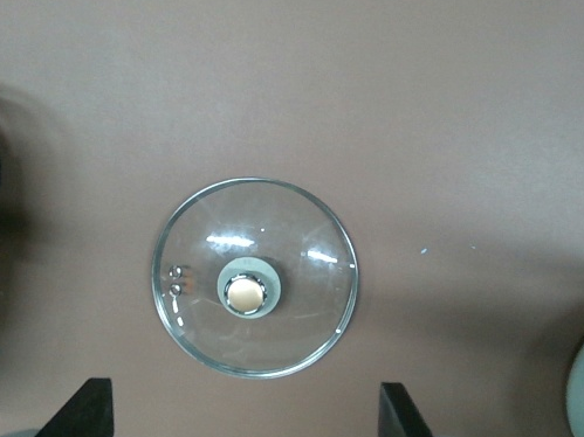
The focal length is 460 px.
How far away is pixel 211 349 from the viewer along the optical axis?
0.543 metres

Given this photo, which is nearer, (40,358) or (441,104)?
(441,104)

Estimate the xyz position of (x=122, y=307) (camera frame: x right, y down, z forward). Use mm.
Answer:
(-207, 109, 541)

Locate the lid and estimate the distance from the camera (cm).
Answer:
(246, 296), 47.6 cm

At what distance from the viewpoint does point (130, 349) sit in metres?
0.547

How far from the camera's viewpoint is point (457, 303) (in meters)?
0.528

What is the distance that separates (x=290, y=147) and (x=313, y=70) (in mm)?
87

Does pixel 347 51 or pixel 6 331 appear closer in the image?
pixel 347 51

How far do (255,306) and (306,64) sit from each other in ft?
0.880

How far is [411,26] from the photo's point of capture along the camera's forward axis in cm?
49.5

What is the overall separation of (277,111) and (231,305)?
0.220m

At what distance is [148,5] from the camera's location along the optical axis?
0.499 meters

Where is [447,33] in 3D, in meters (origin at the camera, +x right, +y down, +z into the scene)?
(0.166, -0.198, 0.495)

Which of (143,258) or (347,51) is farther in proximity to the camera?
(143,258)

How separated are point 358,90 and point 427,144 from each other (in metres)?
0.096

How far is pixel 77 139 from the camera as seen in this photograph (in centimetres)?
51.9

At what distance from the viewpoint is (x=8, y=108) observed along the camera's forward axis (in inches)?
20.31

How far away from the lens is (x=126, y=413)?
0.557m
